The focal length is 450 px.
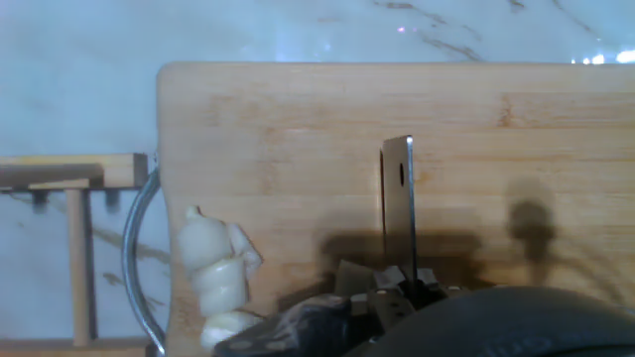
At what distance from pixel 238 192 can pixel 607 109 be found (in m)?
0.176

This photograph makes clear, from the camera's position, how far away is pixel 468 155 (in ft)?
0.682

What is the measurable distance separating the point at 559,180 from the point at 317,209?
11.2 cm

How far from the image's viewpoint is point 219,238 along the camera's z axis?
7.89 inches

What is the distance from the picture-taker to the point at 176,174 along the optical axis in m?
0.205

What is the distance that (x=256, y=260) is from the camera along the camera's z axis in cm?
20.4

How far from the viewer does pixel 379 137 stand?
0.680 feet

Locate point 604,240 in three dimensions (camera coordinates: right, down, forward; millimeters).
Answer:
(130, 27, 210)

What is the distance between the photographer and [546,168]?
209 millimetres

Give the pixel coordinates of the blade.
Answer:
(399, 207)

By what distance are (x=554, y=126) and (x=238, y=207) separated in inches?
5.92

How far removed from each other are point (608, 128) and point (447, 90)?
0.077 m

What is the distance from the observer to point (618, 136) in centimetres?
21.0

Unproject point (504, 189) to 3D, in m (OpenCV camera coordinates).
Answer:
(0.083, 0.004, 0.208)

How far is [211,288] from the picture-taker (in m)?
0.196
